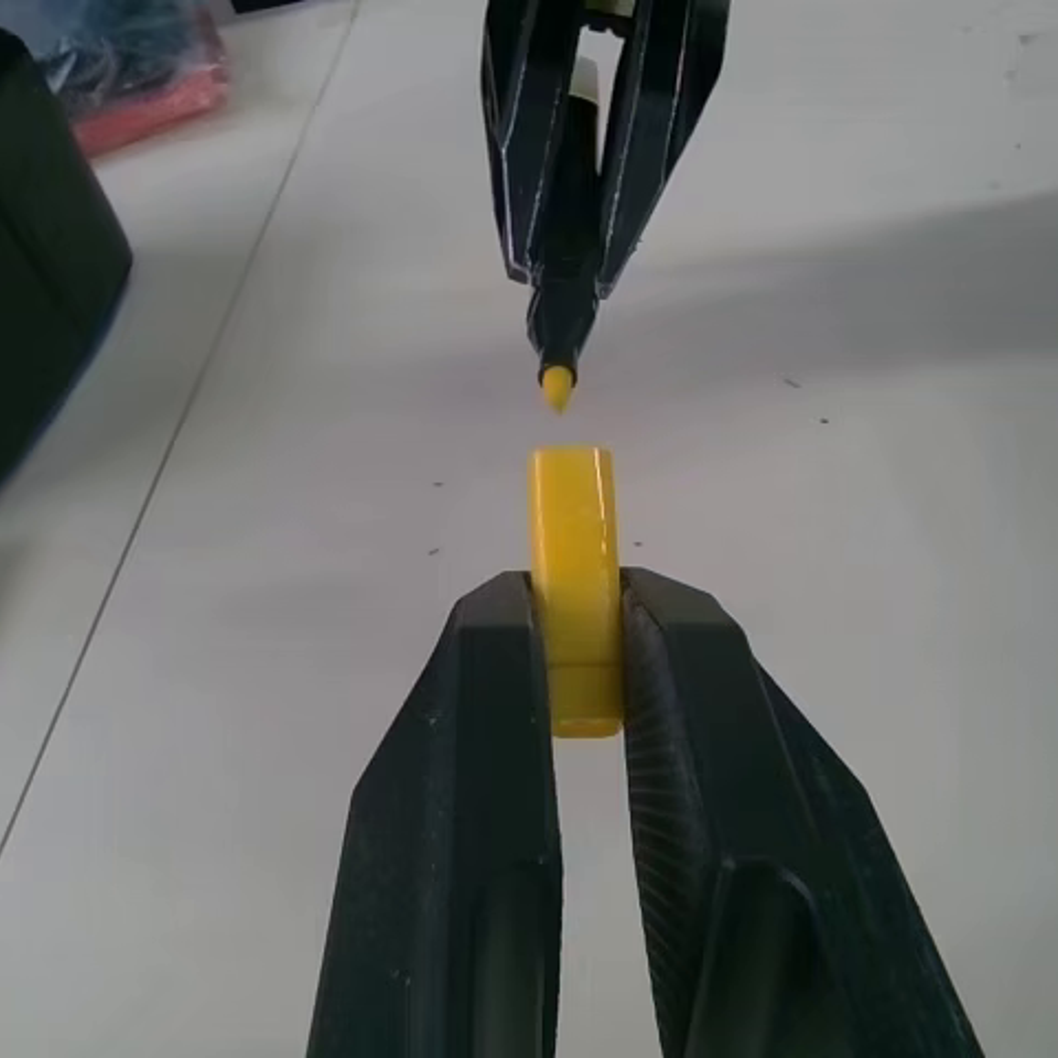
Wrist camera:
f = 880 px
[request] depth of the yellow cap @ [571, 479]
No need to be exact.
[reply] 4 inches.
